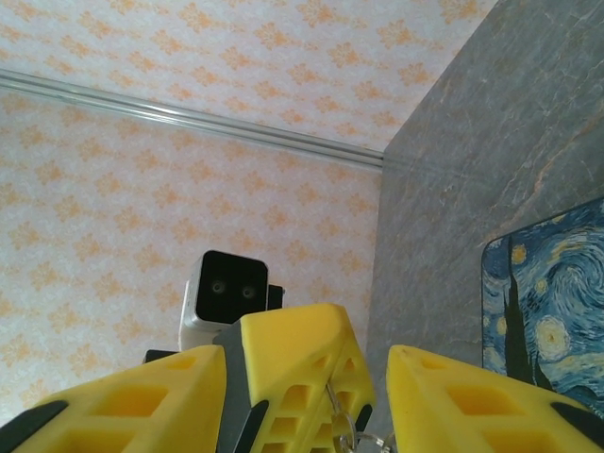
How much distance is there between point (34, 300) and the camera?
27.84 inches

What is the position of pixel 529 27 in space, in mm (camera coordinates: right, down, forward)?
(237, -207, 387)

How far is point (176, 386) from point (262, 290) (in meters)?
0.149

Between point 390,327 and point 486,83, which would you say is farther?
point 390,327

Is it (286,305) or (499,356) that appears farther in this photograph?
(286,305)

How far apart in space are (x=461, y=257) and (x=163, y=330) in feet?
1.898

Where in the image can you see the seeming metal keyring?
[351, 437]

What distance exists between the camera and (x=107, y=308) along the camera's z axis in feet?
2.376

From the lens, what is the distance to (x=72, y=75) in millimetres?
778

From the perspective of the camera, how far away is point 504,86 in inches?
16.30

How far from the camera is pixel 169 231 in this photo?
0.784 m

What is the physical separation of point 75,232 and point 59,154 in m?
0.181

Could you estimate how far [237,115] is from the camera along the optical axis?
83.5 cm

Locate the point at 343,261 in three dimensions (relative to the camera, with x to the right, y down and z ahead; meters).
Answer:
(0.083, 0.086, 0.829)

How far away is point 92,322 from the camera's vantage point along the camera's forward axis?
0.714 m

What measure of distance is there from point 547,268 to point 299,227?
2.121 ft

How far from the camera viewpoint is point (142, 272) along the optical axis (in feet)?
2.470

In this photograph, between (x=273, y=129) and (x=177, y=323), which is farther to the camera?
(x=273, y=129)
